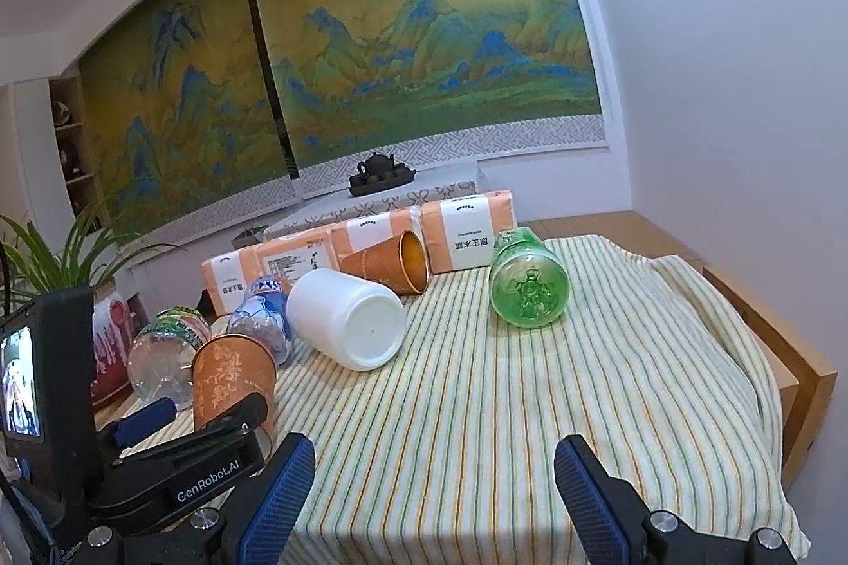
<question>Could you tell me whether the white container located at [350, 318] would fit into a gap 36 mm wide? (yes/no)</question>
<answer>no</answer>
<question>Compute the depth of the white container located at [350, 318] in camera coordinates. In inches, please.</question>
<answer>Estimated at 11.4 in.</answer>
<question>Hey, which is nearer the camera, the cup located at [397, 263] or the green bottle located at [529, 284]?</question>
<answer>It's the green bottle.</answer>
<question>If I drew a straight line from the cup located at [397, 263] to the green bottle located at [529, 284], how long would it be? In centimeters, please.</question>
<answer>Just about 15.4 cm.</answer>
